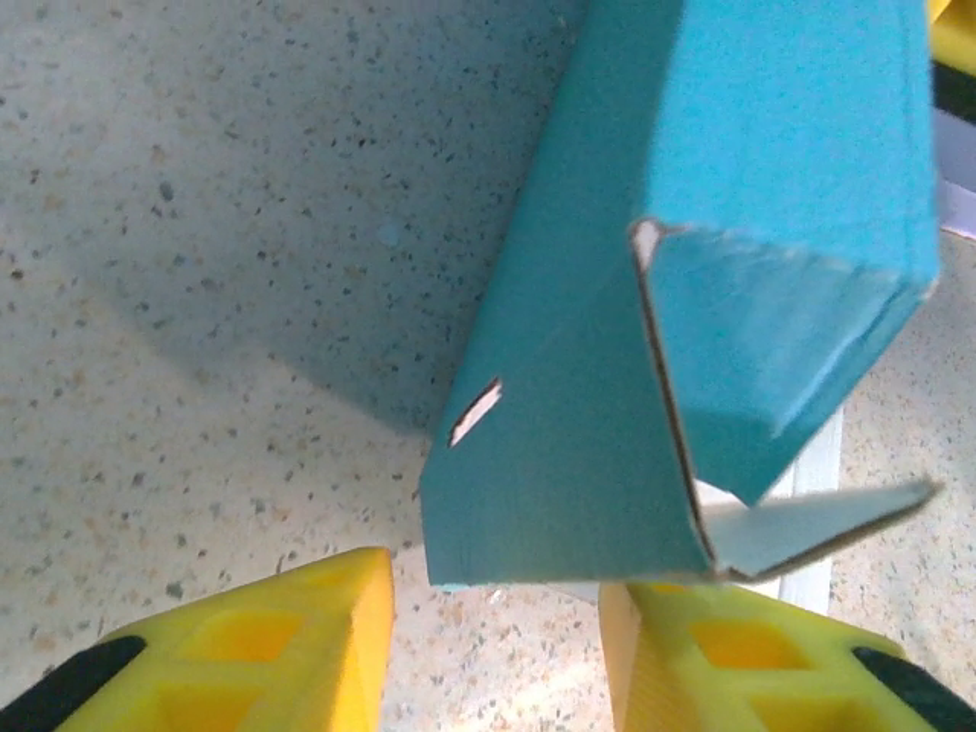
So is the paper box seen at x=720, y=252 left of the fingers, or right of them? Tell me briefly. The answer is right.
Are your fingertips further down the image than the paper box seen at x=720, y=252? Yes.
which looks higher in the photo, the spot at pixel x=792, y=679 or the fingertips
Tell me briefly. In the photo, the fingertips appear higher than the spot at pixel x=792, y=679.
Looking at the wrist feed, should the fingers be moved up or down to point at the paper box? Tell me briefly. Shift up, then it points at the paper box.
